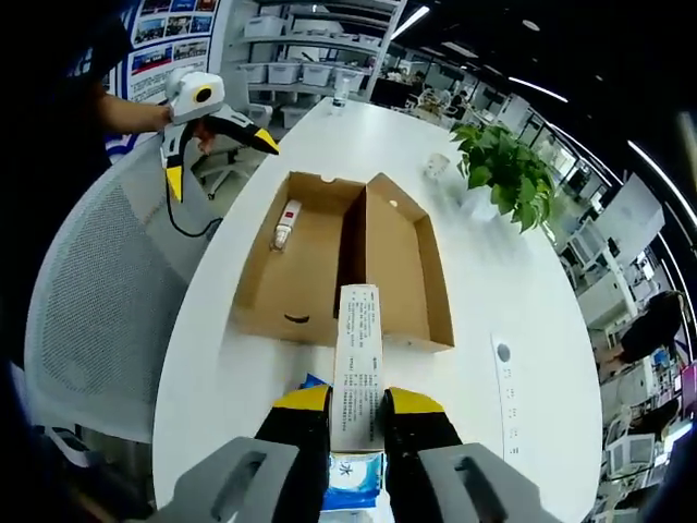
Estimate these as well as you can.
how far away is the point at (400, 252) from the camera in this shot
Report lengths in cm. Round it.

The point at (400, 252) sits about 39 centimeters away.

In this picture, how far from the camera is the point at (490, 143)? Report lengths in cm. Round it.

About 42 centimeters from the camera.

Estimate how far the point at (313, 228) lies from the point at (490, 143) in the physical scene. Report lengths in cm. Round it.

approx 47 centimeters

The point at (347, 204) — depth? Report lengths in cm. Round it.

Somewhere near 46 centimeters.

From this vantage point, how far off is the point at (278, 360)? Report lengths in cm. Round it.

Depth: 29 centimeters.

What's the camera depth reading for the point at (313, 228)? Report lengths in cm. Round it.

Approximately 44 centimeters.

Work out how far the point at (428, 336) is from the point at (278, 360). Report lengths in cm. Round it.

They're about 23 centimeters apart.

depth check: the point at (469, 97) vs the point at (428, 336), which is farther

the point at (469, 97)

